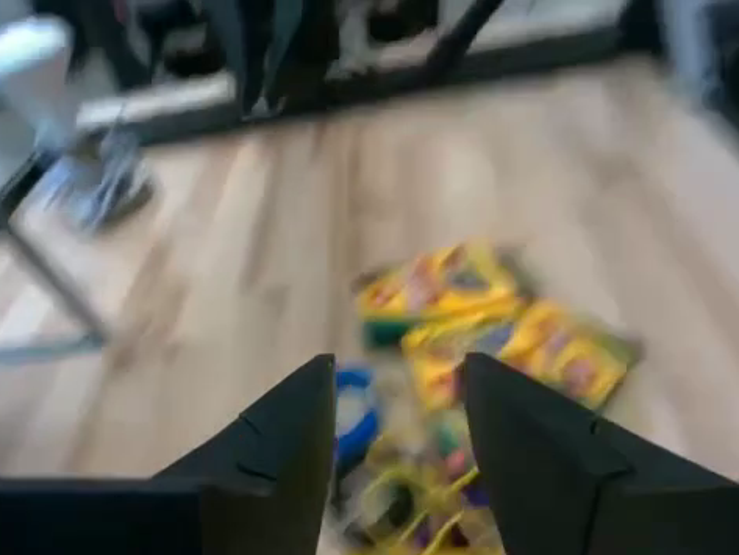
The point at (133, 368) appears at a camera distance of 36 cm.
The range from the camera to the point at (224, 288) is 41 cm.
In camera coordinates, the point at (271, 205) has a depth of 48 cm.
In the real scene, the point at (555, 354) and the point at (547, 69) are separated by 41 cm, point to point.
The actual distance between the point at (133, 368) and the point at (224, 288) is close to 9 cm.
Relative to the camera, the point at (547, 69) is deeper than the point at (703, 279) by 25 cm.
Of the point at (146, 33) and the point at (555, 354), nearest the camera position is the point at (555, 354).
